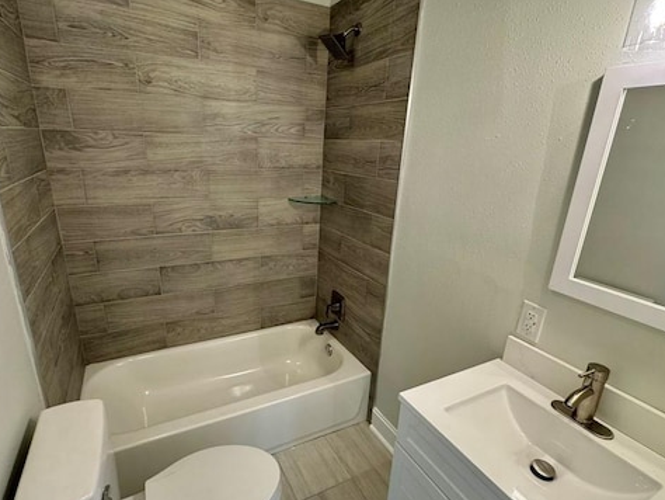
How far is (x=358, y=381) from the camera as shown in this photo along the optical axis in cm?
187

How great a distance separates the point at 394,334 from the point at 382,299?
0.59 ft

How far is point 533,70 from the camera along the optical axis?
1.10 m

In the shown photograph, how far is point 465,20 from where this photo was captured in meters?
1.28

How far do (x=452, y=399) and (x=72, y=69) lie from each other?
78.3 inches

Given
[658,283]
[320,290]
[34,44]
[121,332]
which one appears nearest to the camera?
[658,283]

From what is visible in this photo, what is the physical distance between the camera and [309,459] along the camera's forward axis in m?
1.73

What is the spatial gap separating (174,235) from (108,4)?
107 centimetres

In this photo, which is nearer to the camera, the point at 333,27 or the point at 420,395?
the point at 420,395

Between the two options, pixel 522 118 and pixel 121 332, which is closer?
pixel 522 118

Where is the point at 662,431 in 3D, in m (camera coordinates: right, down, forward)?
(0.81, 0.45, 0.89)

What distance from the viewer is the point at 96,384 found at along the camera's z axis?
175 centimetres

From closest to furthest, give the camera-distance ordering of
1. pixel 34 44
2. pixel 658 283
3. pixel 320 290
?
1. pixel 658 283
2. pixel 34 44
3. pixel 320 290

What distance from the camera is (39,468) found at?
31.5 inches

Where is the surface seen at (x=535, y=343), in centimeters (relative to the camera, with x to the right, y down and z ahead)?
(65, 30, 116)

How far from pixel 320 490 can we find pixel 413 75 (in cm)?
186

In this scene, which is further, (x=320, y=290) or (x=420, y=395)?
(x=320, y=290)

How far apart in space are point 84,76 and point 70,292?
103 cm

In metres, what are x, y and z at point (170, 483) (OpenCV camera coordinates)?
(-0.54, 0.78, 1.11)

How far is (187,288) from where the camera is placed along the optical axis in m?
2.02

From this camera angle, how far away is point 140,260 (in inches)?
73.1

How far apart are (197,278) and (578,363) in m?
1.81

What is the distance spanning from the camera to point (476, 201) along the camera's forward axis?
1299 millimetres
